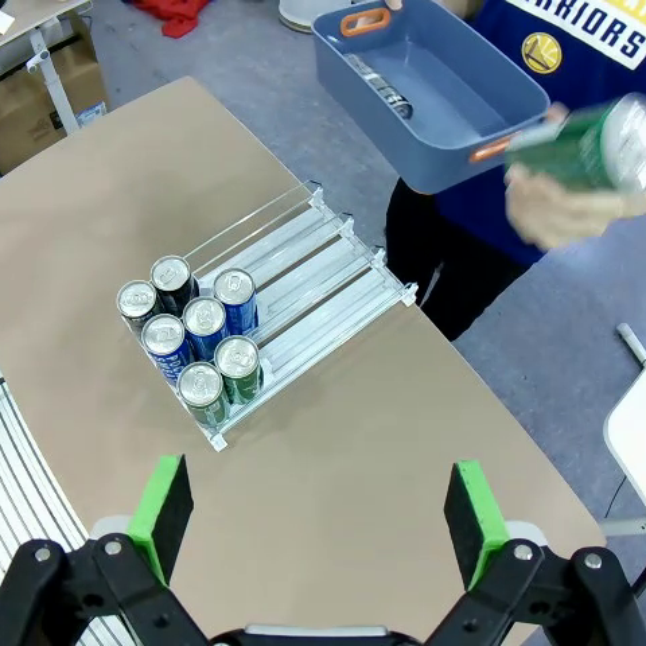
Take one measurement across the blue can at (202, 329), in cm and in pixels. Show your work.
Actual span ≈ 4.4 cm
Edges: (189, 334), (225, 322)
Apparent span = sqrt((225 - 189)^2 + (334 - 322)^2) = 38 px
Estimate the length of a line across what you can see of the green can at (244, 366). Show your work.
Actual span ≈ 4.3 cm
Edges: (224, 375), (259, 361)
Apparent span = sqrt((259 - 224)^2 + (375 - 361)^2) = 38 px
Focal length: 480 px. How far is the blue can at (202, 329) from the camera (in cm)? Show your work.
Depth = focal length * actual span / apparent span = 480 * 4.4 / 38 = 55.6 cm
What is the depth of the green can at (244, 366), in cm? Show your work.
Depth = focal length * actual span / apparent span = 480 * 4.3 / 38 = 54.3 cm
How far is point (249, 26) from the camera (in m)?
2.262
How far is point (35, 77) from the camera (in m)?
1.586
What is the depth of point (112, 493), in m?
0.608
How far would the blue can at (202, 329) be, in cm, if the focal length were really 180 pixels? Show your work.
Depth = focal length * actual span / apparent span = 180 * 4.4 / 38 = 20.8 cm
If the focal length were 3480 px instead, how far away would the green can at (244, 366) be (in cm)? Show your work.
Depth = focal length * actual span / apparent span = 3480 * 4.3 / 38 = 393.8 cm
